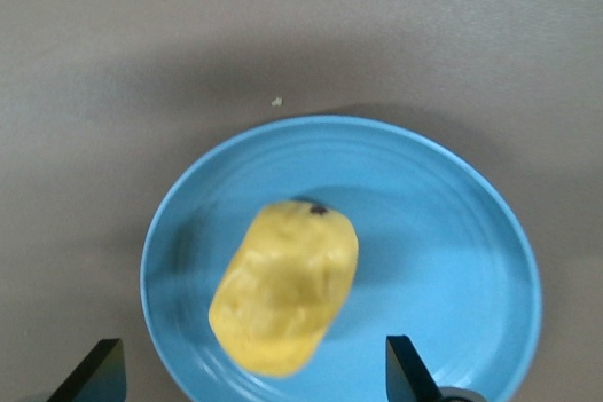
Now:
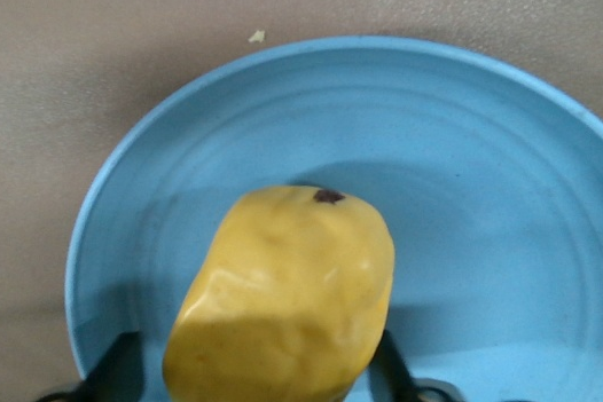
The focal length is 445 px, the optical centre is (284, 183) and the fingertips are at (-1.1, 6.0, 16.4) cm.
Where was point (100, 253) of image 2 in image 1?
[166, 235]
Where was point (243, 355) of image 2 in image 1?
[264, 304]
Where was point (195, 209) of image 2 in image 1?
[229, 209]
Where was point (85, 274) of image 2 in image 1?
[154, 248]
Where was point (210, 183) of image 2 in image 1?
[240, 194]
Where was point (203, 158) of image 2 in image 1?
[237, 179]
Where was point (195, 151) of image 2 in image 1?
[232, 174]
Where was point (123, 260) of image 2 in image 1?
[178, 241]
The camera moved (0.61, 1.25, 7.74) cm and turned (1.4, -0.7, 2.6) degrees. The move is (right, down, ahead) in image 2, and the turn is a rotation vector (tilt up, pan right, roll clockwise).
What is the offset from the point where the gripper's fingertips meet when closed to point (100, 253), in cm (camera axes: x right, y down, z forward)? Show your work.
Match in image 1: (166, 235)
Lens distortion: small
Corrected for the turn = (166, 235) rotated by (-1.4, 0.7, -2.6) degrees = (174, 251)
Shift in x = 174 − 100 = 74 px
Pixels from centre = 174 − 284 = -110 px
Depth = (focal length × move right − pixels from centre × move ahead) / shift = (445 × 0.61 − (-110) × 7.74) / 74 = (271.45 − (-851.4)) / 74 = 1122.85 / 74 = 15.2 cm
Right of the camera = (x − centre x) × depth / focal length = (100 − 284) × 15.2 / 445 = -6.3 cm
Down from the camera = (y − centre y) × depth / focal length = (253 − 183) × 15.2 / 445 = 2.4 cm
From the fingertips = (right, down, depth) − fingertips = (-6.3, 2.4, 15.2) − (-1.1, 6.0, 16.4) = (-5.2, -3.6, -1.2) cm
Between the fingers? no
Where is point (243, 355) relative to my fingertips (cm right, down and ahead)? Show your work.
Match in image 1: (264, 304)
Lens distortion: small
Corrected for the turn = (264, 304) rotated by (-1.4, 0.7, -2.6) degrees = (275, 316)
Shift in y = 316 − 355 = -39 px
Pixels from centre = 316 − 183 = 133 px
Depth = (focal length × move down − pixels from centre × move ahead) / shift = (445 × 1.25 − 133 × 7.74) / (-39) = (556.25 − 1029.42) / (-39) = -473.17 / (-39) = 12.1 cm
Right of the camera = (x − centre x) × depth / focal length = (243 − 284) × 12.1 / 445 = -1.1 cm
Down from the camera = (y − centre y) × depth / focal length = (355 − 183) × 12.1 / 445 = 4.7 cm
From the fingertips = (right, down, depth) − fingertips = (-1.1, 4.7, 12.1) − (-1.1, 6.0, 16.4) = (0.0, -1.3, -4.3) cm
Between the fingers? maybe
